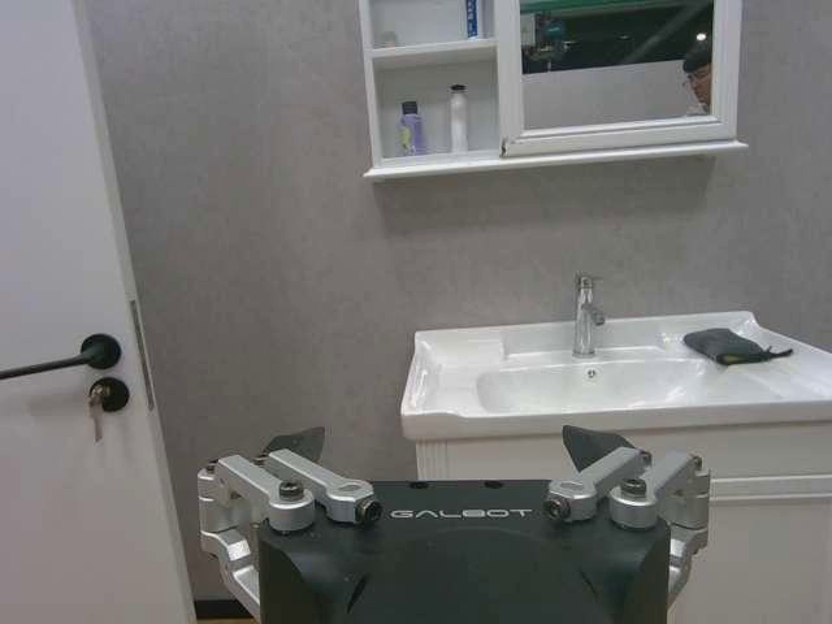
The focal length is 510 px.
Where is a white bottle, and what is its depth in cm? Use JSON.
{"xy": [458, 91], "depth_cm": 102.4}
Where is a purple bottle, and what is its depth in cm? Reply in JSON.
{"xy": [414, 146], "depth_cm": 104.3}
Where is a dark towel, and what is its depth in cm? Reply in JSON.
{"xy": [726, 347], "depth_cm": 100.0}
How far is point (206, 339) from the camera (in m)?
1.20
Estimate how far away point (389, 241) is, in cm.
112.8
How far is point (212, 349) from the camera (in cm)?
120.1
